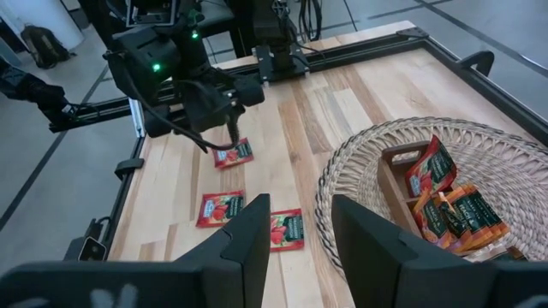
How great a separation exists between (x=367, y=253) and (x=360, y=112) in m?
0.539

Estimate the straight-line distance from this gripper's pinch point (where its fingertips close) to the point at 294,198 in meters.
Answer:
0.353

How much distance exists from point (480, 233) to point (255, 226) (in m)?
0.321

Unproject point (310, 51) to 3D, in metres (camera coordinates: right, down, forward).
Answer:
(0.100, -0.289, 0.773)

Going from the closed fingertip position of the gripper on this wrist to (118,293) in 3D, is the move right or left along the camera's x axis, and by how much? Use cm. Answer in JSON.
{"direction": "left", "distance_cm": 3.1}

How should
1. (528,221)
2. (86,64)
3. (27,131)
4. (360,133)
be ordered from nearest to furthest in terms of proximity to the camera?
(528,221) < (360,133) < (27,131) < (86,64)

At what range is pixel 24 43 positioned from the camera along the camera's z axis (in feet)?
11.163

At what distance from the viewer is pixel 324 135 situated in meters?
0.550

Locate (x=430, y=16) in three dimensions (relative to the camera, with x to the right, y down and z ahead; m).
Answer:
(1.568, -1.400, 2.772)

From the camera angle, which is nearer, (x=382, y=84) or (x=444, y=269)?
(x=444, y=269)

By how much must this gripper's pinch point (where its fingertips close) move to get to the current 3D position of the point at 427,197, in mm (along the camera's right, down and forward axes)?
(170, 31, 216)

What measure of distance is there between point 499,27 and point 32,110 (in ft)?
14.811

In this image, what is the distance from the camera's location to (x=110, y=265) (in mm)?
36

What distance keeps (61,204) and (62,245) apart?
35.7cm

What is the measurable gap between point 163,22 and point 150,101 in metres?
0.093

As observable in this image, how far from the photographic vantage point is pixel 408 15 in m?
2.873

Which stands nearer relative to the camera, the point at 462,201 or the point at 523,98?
the point at 462,201

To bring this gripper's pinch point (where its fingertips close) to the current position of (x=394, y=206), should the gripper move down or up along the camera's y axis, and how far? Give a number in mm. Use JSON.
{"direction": "down", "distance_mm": 52}

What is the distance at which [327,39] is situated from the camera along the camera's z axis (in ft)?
2.684

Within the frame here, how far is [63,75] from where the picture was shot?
3.275m

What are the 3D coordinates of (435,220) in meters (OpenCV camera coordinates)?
(0.179, 0.072, 0.307)

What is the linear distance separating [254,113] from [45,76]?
3.955m

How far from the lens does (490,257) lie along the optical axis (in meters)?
0.274

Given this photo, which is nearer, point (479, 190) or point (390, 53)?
point (479, 190)

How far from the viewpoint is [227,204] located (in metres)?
0.466

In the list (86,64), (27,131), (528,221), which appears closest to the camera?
(528,221)

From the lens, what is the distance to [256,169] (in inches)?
20.33
